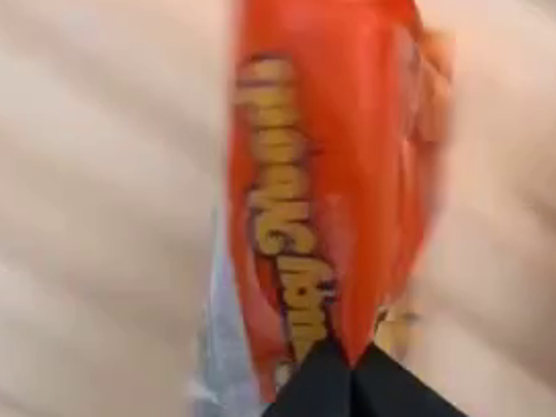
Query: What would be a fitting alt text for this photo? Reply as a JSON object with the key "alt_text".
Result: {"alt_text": "Blurry close-up of a shiny orange-red packet with yellow lettering, above dark gripper tips on a pale background"}
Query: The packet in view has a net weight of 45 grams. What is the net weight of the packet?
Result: The packet has a net weight of 45 grams.
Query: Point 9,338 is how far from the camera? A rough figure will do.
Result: 20 centimeters
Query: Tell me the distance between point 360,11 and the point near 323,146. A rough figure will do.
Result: 2 centimeters
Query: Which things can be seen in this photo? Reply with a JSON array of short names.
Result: ["orange-red packet with yellow lettering", "black gripper tips", "pale blurred surface"]
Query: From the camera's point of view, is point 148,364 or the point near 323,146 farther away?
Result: Point 148,364
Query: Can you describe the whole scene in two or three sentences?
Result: A shiny orange-red packet with dark-edged yellow lettering fills the middle of a blurry close-up. The black tips of a gripper reach in from the bottom edge. Behind them is a pale beige, streaky surface.
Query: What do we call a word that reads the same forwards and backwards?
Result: A word that reads the same forwards and backwards is called a palindrome.
